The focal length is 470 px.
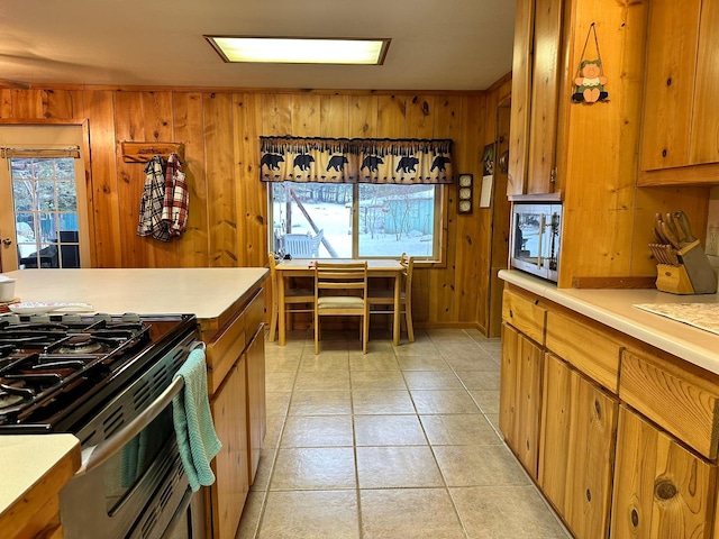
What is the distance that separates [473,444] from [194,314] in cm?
172

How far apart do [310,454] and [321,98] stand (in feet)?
11.0

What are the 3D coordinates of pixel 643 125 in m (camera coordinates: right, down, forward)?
(1.08, -0.55, 1.80)

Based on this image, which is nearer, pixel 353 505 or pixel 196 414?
pixel 196 414

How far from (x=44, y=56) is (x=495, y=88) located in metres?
3.69

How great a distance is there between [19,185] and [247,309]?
3914mm

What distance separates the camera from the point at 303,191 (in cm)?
479

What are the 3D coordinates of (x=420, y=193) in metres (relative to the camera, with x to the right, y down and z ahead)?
(0.62, -0.77, 4.82)

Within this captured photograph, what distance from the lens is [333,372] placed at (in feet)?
11.8

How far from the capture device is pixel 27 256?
15.1ft

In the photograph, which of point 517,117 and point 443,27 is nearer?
point 517,117

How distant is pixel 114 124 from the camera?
448 cm

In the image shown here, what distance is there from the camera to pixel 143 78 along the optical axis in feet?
13.6

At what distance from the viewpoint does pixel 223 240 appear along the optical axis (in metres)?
4.69

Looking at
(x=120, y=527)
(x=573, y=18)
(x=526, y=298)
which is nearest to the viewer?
(x=120, y=527)

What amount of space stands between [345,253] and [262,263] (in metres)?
0.85

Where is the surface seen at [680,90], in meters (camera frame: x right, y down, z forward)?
(1.10, -0.62, 1.63)

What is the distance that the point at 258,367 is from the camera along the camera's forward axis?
2201mm

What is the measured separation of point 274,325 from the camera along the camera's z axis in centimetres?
444

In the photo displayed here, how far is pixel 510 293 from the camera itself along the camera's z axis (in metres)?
2.30

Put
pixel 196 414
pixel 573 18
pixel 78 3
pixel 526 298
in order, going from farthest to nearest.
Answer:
pixel 78 3, pixel 526 298, pixel 573 18, pixel 196 414

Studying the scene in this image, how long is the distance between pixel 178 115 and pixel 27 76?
1247 millimetres
